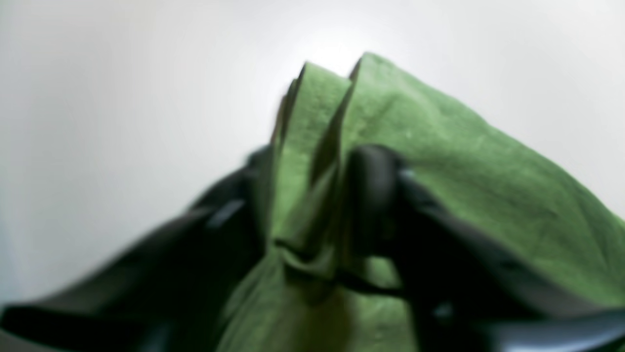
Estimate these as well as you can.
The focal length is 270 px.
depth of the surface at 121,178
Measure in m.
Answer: roughly 0.10 m
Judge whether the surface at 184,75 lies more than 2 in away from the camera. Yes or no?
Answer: yes
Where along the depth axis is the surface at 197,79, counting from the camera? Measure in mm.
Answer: roughly 113 mm
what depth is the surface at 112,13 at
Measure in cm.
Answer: roughly 11 cm
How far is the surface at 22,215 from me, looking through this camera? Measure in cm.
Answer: roughly 9 cm
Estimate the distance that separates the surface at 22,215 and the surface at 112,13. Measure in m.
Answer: roughly 0.09 m
